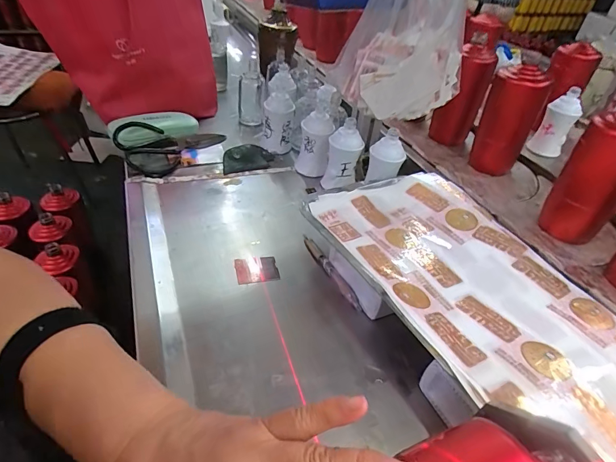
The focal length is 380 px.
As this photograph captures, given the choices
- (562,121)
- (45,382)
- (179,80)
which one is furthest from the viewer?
(179,80)

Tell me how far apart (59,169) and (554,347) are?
192.2 centimetres

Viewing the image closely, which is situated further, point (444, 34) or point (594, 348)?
point (444, 34)

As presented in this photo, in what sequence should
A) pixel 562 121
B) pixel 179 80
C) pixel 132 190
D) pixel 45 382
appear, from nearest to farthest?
pixel 45 382, pixel 132 190, pixel 562 121, pixel 179 80

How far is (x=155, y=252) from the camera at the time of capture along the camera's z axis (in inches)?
18.20

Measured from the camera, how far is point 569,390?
31.4 centimetres

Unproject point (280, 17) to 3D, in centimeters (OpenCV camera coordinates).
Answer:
(-6.0, -46.4, 81.4)

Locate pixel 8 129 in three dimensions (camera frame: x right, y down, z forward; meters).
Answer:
(-1.278, -0.433, 1.601)

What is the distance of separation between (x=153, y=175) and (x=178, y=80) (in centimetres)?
26.3

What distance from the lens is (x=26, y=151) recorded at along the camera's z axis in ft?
5.662

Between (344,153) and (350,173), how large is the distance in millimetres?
37

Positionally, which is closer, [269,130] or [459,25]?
[459,25]

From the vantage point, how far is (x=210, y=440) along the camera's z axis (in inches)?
8.03

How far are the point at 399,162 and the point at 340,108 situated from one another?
162 mm

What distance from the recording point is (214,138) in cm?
69.5

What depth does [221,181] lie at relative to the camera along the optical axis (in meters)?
0.615

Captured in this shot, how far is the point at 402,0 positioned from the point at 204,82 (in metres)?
0.471

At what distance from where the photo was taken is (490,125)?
63.6 cm

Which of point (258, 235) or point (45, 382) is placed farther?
point (258, 235)

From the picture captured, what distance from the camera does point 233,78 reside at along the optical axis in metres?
0.958

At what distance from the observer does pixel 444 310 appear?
0.376 metres

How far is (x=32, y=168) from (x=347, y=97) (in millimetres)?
1667

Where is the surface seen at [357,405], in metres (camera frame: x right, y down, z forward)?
(0.026, 0.093, 0.199)
